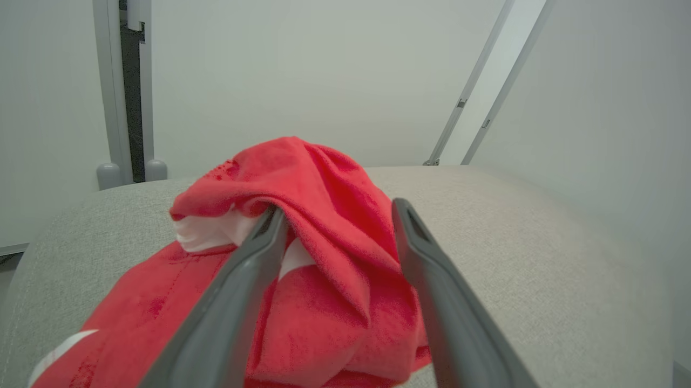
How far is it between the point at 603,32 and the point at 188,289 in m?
0.998

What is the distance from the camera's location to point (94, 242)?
0.760ft

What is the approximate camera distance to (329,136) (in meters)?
0.802

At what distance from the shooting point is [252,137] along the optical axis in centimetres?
65.2

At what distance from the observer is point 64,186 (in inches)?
18.37

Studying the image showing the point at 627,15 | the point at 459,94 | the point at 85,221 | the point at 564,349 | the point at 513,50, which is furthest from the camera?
the point at 459,94

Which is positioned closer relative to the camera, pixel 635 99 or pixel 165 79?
pixel 165 79

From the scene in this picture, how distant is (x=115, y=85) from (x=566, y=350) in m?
0.708

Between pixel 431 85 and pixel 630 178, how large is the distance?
0.629 metres

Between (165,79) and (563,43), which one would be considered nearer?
(165,79)

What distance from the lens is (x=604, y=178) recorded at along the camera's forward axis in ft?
2.159

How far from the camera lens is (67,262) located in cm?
21.3

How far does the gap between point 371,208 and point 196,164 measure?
0.602 m

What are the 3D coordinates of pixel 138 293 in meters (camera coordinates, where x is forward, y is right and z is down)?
(0.123, -0.098, 0.049)

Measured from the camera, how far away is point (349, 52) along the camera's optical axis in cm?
68.1

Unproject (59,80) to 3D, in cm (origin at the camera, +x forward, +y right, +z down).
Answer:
(38.9, -44.6, -17.6)

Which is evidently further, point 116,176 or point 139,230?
point 116,176

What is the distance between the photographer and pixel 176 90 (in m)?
0.501

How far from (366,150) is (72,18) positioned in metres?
0.766

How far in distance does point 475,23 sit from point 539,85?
336 mm

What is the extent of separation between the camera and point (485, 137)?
0.916 metres

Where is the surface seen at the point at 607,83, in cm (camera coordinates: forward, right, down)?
(63.6, 67.2, -27.8)

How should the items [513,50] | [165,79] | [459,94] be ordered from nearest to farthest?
[165,79] < [513,50] < [459,94]
